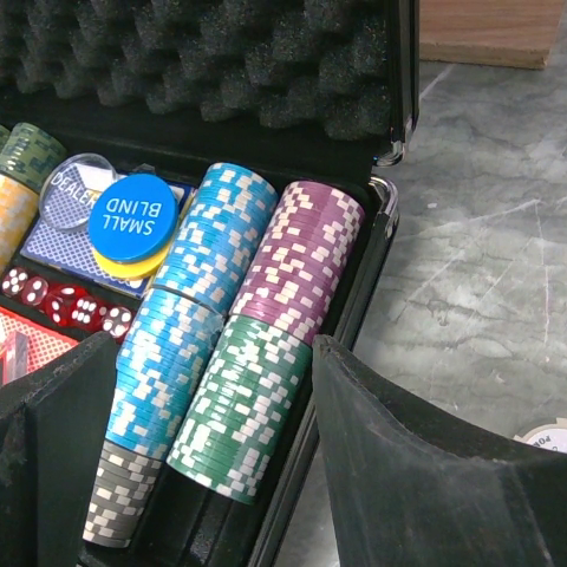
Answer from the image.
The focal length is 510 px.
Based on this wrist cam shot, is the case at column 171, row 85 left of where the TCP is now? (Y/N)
Y
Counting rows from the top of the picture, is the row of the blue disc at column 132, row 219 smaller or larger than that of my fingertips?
smaller
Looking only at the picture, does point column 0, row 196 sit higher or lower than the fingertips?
higher
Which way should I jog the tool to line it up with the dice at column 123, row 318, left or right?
left
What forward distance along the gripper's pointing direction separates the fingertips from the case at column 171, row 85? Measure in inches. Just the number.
6.3
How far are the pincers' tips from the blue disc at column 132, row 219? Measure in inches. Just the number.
5.2
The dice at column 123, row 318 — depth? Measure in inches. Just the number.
10.1
